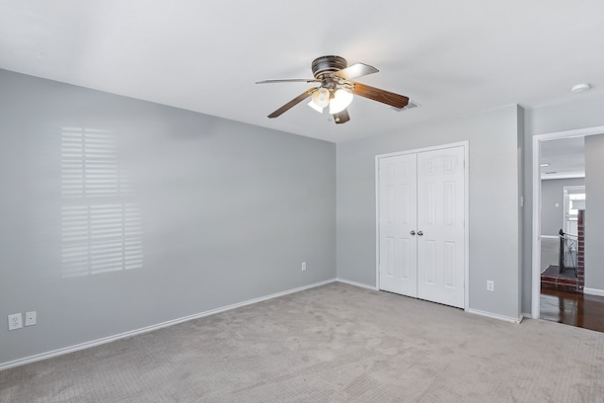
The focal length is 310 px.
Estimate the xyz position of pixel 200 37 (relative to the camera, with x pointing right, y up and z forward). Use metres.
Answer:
(-0.64, 1.04, 1.99)

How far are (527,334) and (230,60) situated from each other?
3632mm

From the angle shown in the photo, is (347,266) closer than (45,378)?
No

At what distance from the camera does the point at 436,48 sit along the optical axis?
83.7 inches

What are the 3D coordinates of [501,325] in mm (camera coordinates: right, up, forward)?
(2072, -1285, 3262)

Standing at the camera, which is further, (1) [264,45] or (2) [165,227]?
(2) [165,227]

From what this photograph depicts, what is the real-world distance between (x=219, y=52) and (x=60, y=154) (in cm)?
169

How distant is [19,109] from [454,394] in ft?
12.7

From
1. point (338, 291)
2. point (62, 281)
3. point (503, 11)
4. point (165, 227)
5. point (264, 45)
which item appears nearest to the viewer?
point (503, 11)

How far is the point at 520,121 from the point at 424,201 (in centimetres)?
136

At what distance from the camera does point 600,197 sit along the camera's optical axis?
440 centimetres

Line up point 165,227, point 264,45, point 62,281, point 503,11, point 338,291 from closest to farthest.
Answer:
point 503,11 < point 264,45 < point 62,281 < point 165,227 < point 338,291

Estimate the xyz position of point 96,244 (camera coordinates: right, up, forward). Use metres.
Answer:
(-1.87, -0.39, 2.86)

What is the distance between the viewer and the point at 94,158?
2.86 m

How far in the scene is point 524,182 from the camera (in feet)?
11.5

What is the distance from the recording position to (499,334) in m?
3.04

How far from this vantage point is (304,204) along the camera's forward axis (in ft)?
15.5

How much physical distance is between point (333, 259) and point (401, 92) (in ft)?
9.88

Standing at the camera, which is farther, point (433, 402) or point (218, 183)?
point (218, 183)

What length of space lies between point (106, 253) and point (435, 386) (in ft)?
9.70

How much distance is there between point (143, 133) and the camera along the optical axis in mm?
3181

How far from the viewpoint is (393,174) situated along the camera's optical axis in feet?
14.6

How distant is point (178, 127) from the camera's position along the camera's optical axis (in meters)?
3.43
